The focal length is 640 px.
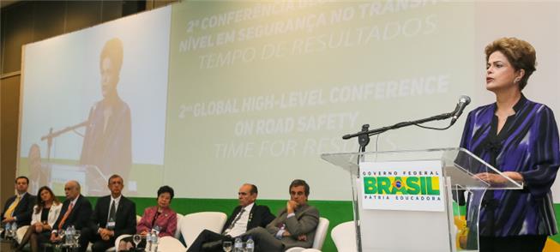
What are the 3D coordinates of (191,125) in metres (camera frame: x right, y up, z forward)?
(-1.03, 0.01, 7.54)

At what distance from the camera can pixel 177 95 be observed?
7766 millimetres

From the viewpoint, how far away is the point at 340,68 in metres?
6.16

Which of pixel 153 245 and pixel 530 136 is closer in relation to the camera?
pixel 530 136

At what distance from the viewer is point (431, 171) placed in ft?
7.36

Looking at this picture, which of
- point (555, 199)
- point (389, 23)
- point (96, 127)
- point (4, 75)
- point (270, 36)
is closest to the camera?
point (555, 199)

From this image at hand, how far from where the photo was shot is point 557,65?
475 centimetres

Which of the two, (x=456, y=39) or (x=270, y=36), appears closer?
(x=456, y=39)

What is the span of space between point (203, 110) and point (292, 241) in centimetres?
247

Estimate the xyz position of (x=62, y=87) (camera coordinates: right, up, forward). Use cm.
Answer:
(-327, 59, 970)

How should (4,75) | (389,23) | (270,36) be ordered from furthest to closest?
1. (4,75)
2. (270,36)
3. (389,23)

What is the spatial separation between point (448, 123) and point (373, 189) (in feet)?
9.95

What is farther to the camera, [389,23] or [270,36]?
[270,36]

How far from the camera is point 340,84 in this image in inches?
242

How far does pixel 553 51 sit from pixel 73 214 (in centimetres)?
543

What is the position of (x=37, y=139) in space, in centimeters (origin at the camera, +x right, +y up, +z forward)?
(-379, -21, 1008)

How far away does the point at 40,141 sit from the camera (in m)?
9.98

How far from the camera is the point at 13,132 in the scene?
1159 centimetres

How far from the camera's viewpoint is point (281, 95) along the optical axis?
6652 mm

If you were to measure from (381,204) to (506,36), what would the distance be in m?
3.17

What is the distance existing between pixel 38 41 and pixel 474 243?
386 inches

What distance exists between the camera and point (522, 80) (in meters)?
2.87

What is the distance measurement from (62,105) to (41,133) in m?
0.70
